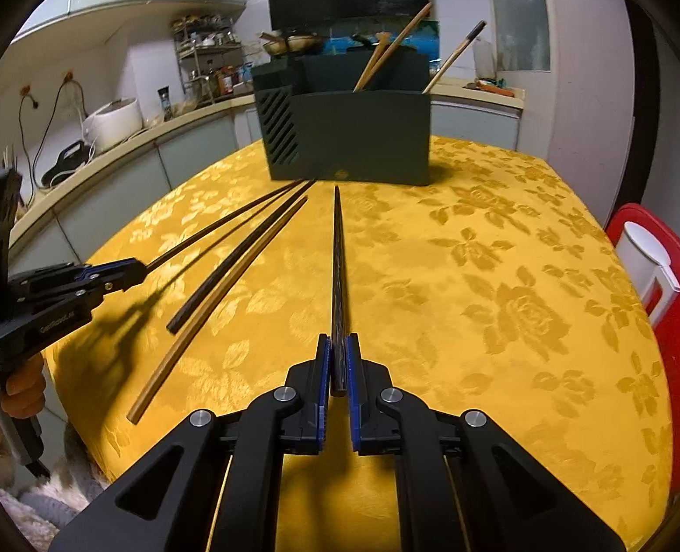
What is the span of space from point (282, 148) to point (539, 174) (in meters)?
0.416

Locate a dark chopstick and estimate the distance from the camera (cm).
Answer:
(339,270), 18.3 cm

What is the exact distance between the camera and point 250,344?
6.03 inches

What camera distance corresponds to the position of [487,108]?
0.707m

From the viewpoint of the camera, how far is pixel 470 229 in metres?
0.225

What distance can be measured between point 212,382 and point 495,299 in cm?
18.6

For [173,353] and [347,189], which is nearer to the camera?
[173,353]

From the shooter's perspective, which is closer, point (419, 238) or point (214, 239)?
point (419, 238)

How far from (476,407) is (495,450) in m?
0.074

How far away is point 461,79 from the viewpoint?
1.037m

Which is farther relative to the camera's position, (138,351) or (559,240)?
(559,240)

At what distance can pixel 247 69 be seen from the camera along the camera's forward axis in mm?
1161

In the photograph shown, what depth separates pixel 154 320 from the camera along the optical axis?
0.171m

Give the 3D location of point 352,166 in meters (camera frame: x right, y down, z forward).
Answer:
(0.016, -0.130, 0.304)

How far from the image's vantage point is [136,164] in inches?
24.72

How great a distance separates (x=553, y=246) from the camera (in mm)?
200

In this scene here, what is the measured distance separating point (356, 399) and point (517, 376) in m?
0.108

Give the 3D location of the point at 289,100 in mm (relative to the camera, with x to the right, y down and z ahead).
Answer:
(-57, -203, 261)

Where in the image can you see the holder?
(354, 135)
